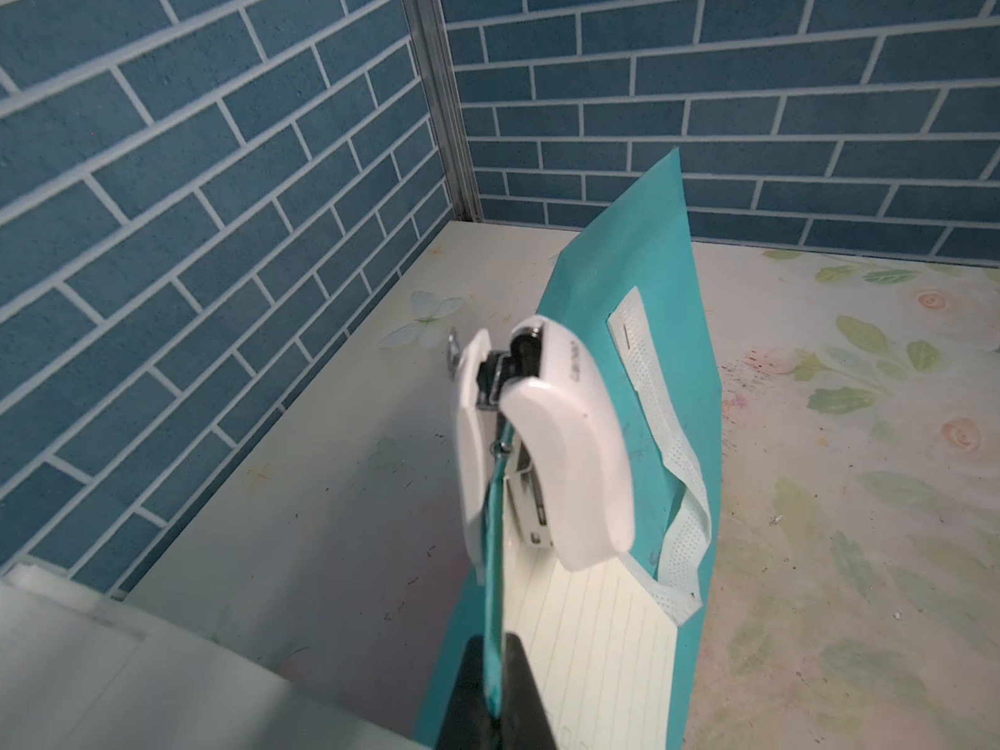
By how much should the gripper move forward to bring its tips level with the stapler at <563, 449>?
Roughly 1.9cm ahead of the tips.
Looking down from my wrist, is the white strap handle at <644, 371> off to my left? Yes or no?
no
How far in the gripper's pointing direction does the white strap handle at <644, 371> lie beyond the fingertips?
It's 12.1cm.
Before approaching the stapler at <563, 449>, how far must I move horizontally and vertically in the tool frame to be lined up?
It's 1.6cm right and 3.6cm up in the gripper's frame.
